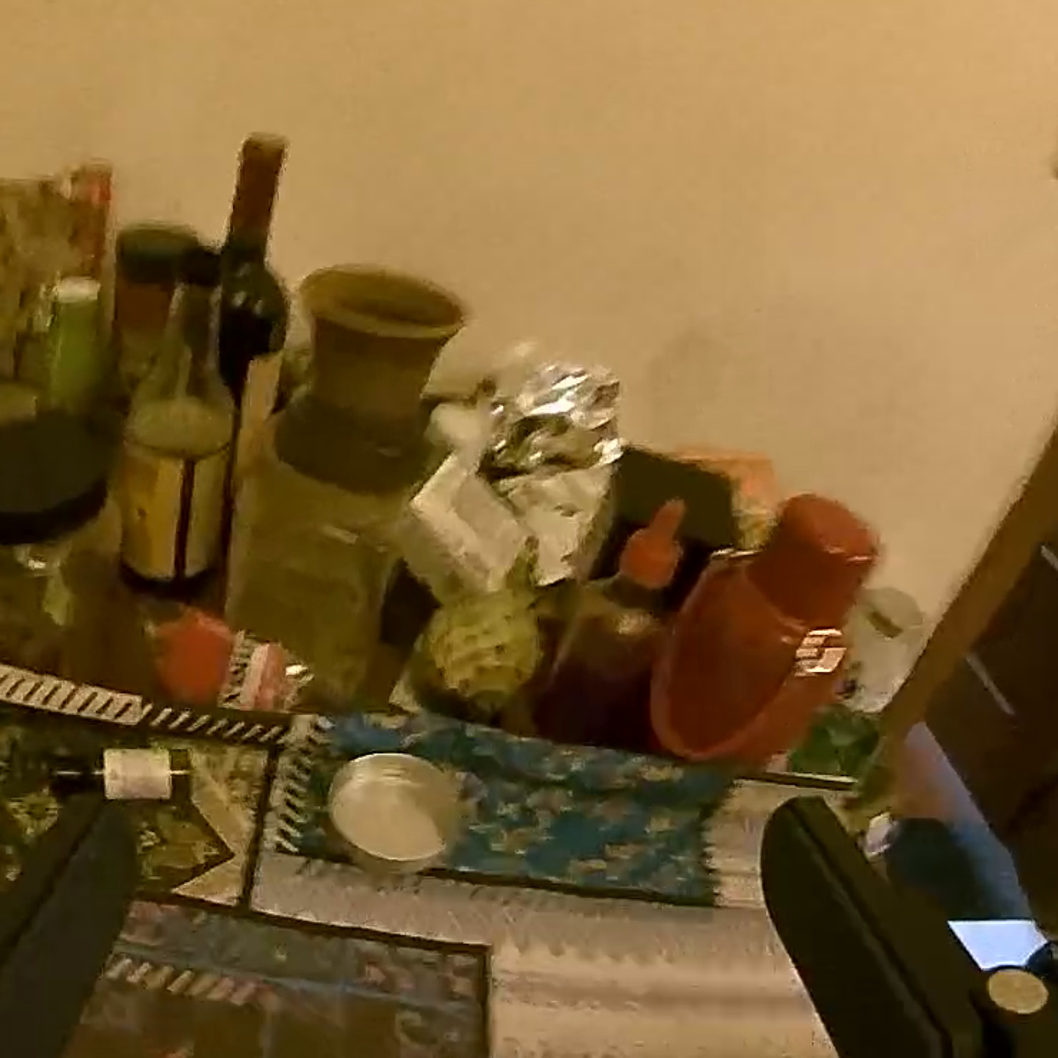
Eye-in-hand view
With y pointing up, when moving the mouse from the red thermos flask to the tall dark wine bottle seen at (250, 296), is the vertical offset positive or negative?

positive

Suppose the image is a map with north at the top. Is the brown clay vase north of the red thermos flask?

yes

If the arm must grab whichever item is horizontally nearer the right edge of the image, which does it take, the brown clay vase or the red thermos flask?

the red thermos flask

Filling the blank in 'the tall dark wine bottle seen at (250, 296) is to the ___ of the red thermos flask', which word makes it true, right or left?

left

